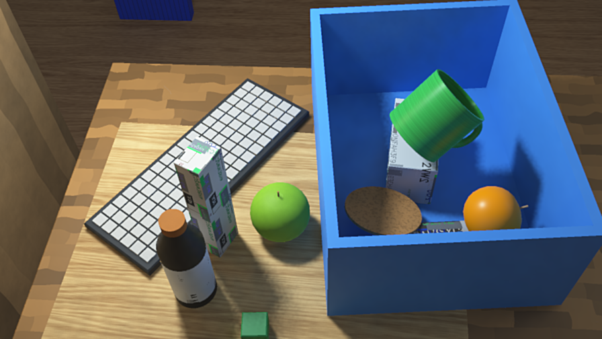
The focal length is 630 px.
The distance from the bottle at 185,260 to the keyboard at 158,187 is 22 cm.
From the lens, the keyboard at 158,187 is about 92 cm away.
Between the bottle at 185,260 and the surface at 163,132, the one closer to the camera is the bottle at 185,260.
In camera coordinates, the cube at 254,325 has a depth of 77 cm.
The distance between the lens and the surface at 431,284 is 74 cm.
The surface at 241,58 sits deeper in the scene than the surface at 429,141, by 138 cm.
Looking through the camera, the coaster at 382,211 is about 84 cm away.
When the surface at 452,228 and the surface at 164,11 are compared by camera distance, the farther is the surface at 164,11.
